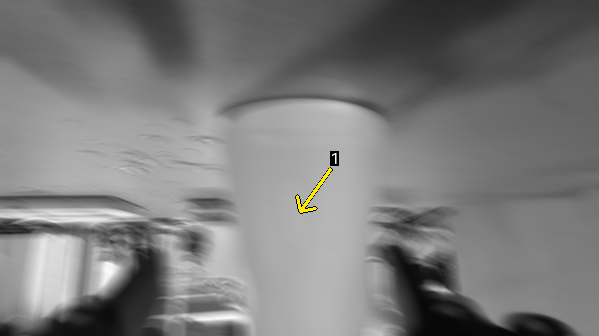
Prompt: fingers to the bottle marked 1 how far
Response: 33 mm

